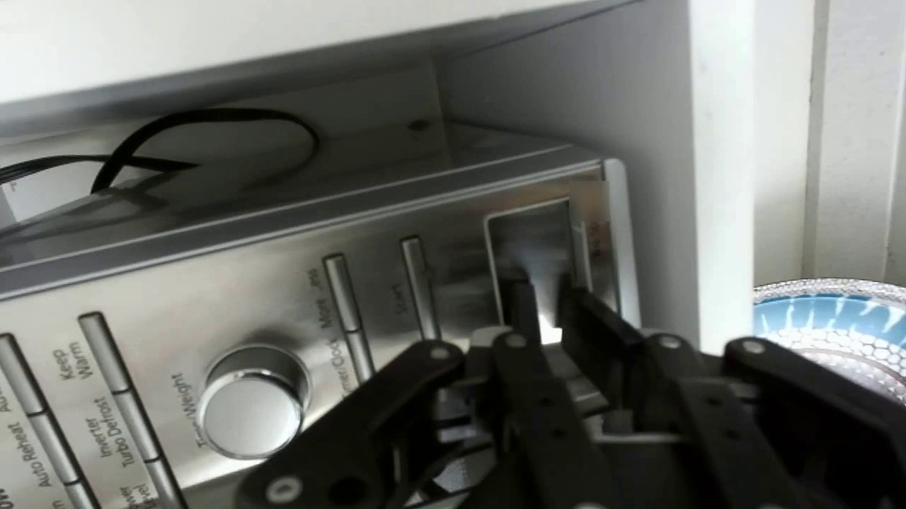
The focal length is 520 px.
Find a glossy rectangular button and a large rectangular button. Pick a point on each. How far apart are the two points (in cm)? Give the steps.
Glossy rectangular button: pixel (93, 322), depth: about 12.8 cm
Large rectangular button: pixel (337, 274), depth: about 13.8 cm
Difference across the image: about 5.9 cm
Depth difference = 13.8 - 12.8 = 1.0 cm
Total distance = sqrt(difference across the image^2 + depth difference^2) = sqrt(5.9^2 + 1.0^2) = 6.0 cm
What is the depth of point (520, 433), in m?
0.088
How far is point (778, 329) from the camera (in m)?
0.555
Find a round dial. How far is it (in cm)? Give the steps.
Position in the image: (256, 387)
Edge pixels: (242, 458), (264, 345)
Apparent size = sqrt((264 - 242)^2 + (458 - 345)^2) = 115 px
Physical size: about 2.9 cm
Depth = focal length * physical size / apparent size = 520 * 2.9 / 115 = 13.1 cm
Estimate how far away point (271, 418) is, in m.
0.132
